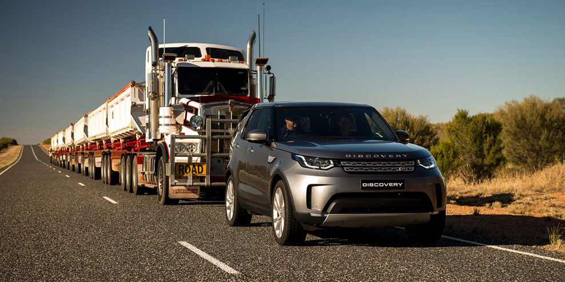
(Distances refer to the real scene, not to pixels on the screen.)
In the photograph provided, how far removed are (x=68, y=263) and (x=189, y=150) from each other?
647cm

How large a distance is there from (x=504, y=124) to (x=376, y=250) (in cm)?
2474

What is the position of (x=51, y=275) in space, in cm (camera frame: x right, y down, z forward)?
(-239, 139, 638)

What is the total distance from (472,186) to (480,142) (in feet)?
20.9

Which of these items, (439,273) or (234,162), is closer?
(439,273)

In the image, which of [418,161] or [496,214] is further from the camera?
[496,214]

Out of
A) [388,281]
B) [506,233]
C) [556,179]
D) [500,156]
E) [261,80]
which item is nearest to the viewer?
[388,281]

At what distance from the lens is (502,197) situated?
15861 mm

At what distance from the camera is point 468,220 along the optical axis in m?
10.9

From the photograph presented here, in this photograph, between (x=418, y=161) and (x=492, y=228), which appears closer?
(x=418, y=161)

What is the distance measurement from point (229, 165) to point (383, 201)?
3.68 m

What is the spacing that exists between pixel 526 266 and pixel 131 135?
15.5 metres

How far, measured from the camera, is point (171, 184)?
13.1 m

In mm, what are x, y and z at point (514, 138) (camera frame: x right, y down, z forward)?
(11053, -123, 29282)

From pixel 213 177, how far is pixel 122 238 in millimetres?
4424

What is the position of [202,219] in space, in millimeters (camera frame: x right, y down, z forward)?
(-1435, 1414, 11092)

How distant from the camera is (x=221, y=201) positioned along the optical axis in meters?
15.0

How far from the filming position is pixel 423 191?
7211mm

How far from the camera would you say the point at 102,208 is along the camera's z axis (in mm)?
13263

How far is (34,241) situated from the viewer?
28.8 ft

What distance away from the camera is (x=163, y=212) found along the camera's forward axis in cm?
1235

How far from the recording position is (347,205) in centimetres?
705

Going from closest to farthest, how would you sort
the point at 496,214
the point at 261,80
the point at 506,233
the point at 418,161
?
the point at 418,161, the point at 506,233, the point at 496,214, the point at 261,80
